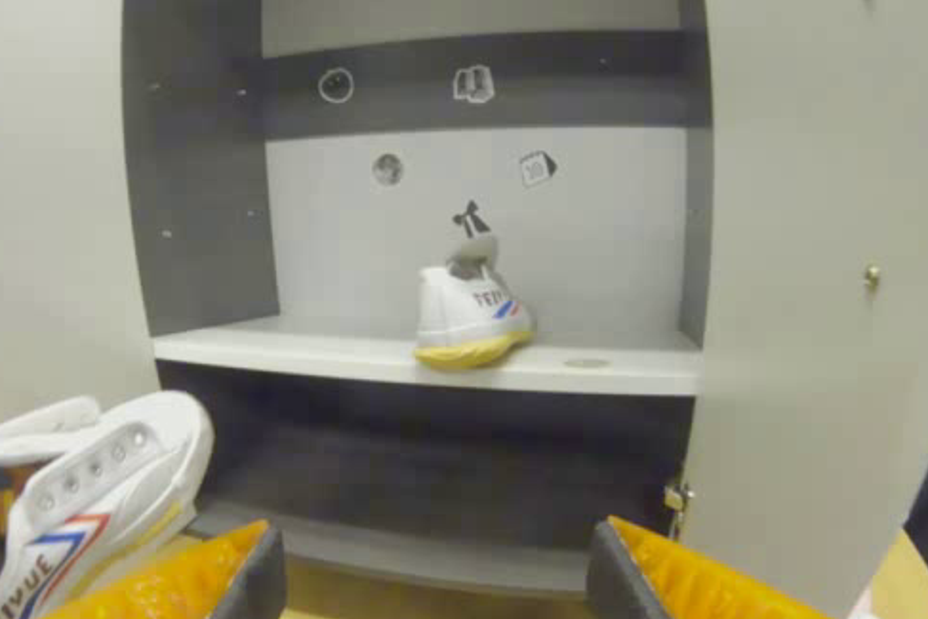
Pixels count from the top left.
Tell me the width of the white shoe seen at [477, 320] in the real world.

69 millimetres

